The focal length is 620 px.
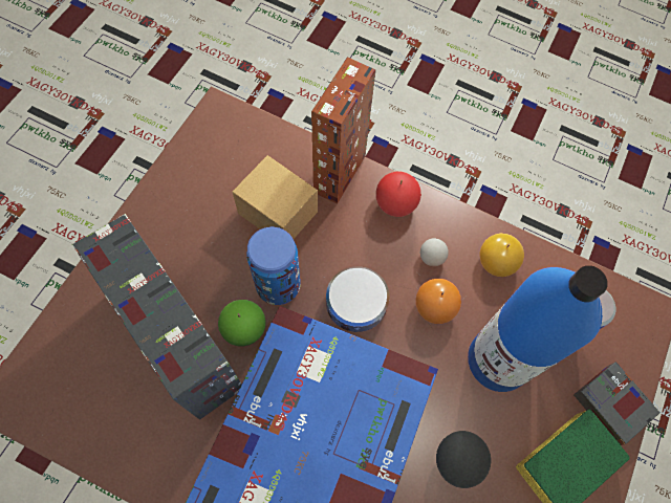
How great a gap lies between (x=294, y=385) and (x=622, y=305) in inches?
18.95

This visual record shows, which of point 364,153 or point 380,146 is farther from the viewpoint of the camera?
point 380,146

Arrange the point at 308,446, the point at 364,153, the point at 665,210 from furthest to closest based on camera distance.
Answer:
1. the point at 665,210
2. the point at 364,153
3. the point at 308,446

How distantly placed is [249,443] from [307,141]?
1.502 feet

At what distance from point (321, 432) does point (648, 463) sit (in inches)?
44.62

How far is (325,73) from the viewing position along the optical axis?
191.4 cm

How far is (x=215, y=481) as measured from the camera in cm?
70.7

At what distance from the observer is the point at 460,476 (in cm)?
71.3

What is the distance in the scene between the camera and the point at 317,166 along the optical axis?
33.13 inches

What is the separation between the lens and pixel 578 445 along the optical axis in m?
0.744

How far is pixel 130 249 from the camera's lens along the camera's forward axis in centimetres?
71.1

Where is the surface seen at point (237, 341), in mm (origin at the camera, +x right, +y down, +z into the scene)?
(-123, 113, 789)

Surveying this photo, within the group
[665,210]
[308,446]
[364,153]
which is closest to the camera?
[308,446]

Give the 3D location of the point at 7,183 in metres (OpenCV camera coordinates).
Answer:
(-0.887, -0.184, 1.741)

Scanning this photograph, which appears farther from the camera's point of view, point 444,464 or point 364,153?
point 364,153

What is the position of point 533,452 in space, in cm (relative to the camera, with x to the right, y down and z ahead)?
(25.2, 25.6, 77.1)

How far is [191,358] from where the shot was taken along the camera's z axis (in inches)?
26.15

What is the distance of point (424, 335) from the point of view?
2.747 feet

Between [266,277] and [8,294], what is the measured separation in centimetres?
114.6

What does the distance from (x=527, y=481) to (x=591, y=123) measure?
55.92 inches

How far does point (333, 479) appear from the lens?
0.709m

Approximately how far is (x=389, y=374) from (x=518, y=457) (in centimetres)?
20.3

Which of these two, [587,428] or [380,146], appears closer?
[587,428]
